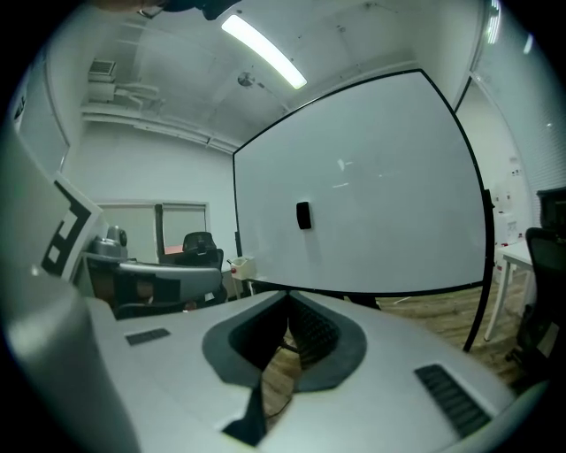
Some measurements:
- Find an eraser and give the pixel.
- x=304, y=216
